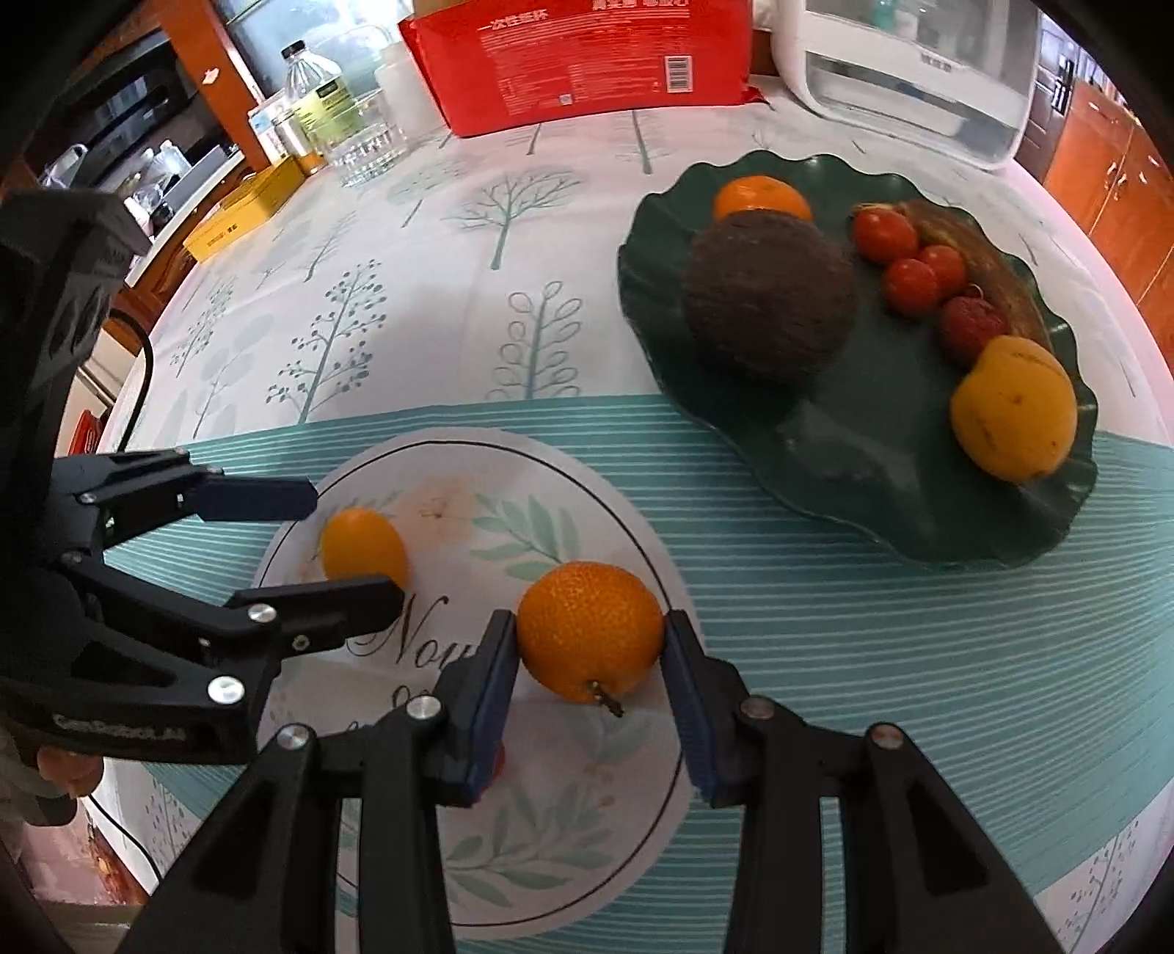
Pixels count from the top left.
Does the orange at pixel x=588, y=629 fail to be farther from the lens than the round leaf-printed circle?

yes

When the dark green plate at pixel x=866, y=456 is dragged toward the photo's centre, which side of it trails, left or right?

right

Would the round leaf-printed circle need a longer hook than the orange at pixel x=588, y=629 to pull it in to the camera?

yes

